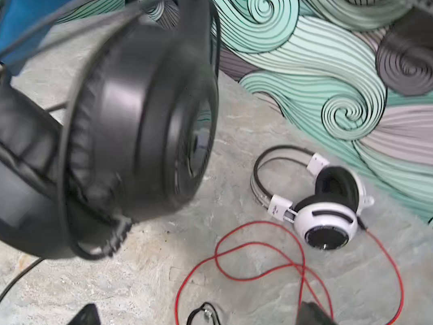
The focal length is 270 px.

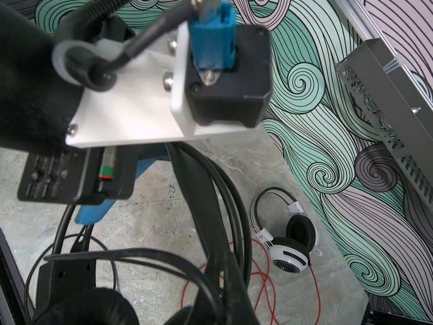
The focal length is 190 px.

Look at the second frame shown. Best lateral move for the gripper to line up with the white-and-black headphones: right.
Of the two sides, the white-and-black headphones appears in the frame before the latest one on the right.
